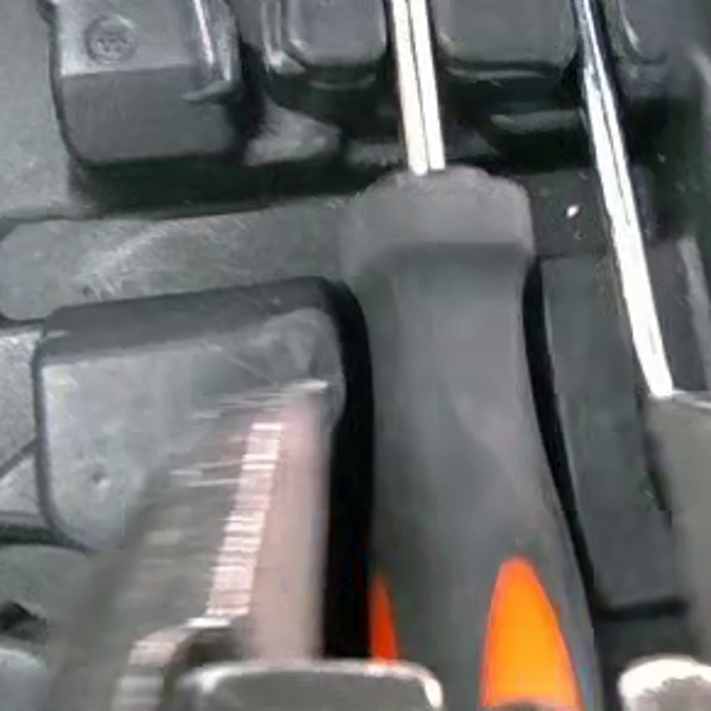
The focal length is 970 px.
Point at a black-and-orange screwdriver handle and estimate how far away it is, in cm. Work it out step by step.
Pixel: (477, 590)
Opposite edges: (375, 485), (547, 461)
Size in the image = √((547 - 375)² + (485 - 461)²) = 174 px
True size ≈ 1.6 cm
Depth = focal length × true size / size in the image = 970 × 1.6 / 174 = 8.9 cm
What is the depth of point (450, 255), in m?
0.095
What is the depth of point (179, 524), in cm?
6.5
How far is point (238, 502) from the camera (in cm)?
6.7
